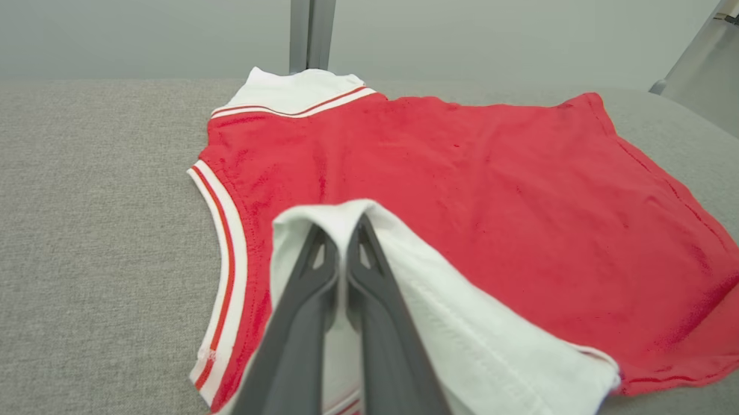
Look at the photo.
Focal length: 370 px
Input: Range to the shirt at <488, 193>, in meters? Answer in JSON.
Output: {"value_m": 0.295}
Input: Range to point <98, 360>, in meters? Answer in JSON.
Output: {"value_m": 0.159}
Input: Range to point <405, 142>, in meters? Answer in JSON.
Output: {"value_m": 0.324}
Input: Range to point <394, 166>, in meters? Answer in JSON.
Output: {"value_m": 0.294}
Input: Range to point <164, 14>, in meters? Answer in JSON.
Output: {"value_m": 0.533}
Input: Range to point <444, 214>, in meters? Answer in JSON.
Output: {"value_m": 0.264}
